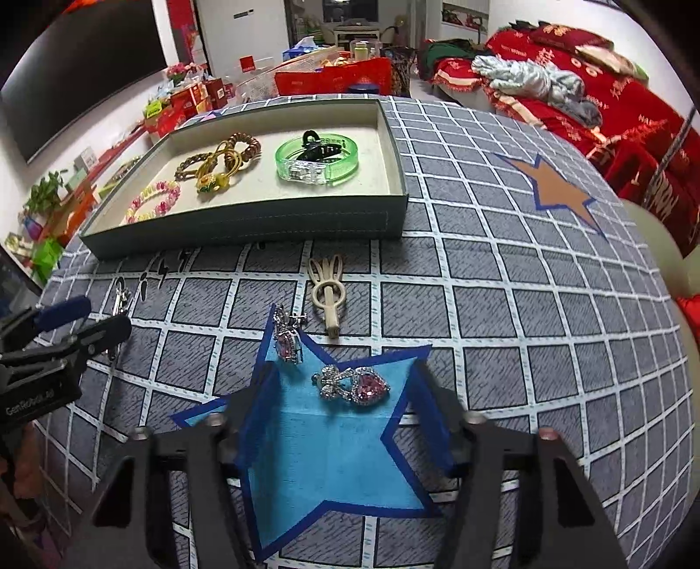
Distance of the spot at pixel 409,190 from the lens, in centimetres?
20.2 cm.

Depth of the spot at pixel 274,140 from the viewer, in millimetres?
260 mm.

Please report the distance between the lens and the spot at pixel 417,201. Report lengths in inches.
7.6 in.

